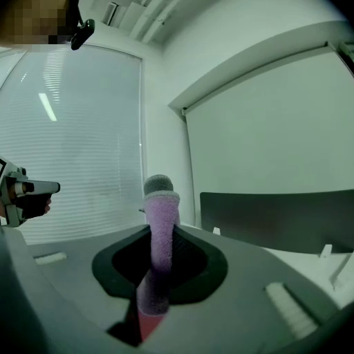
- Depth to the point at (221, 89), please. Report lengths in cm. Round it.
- 68 centimetres
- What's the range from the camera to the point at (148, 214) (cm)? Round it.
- 9 centimetres
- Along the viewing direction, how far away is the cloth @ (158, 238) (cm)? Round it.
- 9 centimetres
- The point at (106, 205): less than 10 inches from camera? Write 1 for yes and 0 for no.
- 0
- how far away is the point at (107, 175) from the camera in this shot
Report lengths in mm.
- 568 millimetres
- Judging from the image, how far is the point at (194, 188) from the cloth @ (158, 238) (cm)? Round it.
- 89 centimetres
